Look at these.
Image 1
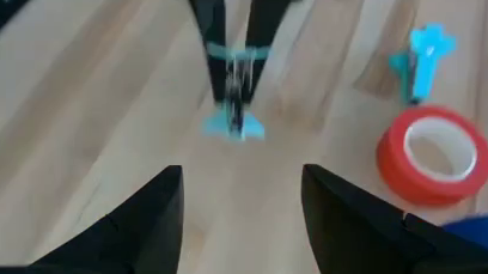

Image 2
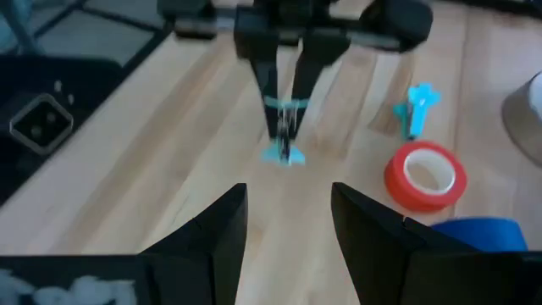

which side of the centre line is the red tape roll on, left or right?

right

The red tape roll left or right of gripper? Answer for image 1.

right

